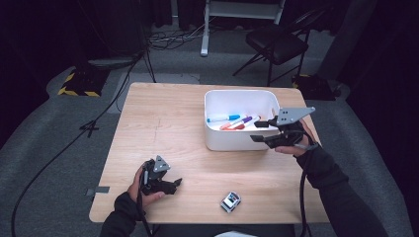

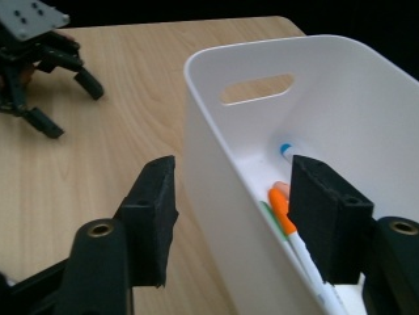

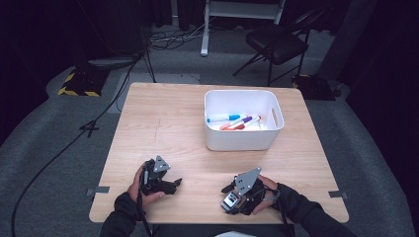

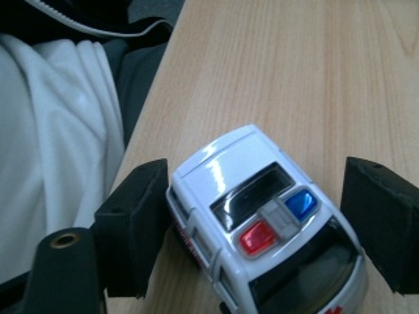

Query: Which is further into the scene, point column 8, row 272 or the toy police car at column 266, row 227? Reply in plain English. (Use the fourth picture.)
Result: Point column 8, row 272 is deeper.
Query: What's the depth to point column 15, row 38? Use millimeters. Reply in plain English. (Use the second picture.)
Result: Roughly 261 millimeters from the viewpoint.
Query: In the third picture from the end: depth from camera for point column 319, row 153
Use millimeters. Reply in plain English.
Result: Point column 319, row 153 sits about 332 millimeters away.
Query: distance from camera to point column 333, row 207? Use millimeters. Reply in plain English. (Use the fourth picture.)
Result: Around 68 millimeters.
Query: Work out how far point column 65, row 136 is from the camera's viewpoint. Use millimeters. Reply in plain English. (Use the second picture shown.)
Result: Its depth is about 335 millimeters.
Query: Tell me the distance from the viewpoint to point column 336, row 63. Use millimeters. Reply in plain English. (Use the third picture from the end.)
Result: 274 millimeters or so.
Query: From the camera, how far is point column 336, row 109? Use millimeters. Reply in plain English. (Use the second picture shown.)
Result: Roughly 295 millimeters.
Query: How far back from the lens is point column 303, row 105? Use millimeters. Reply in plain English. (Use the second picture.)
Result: Roughly 311 millimeters from the viewpoint.
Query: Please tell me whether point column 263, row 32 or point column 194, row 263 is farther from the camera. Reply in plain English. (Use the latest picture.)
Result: That's point column 263, row 32.
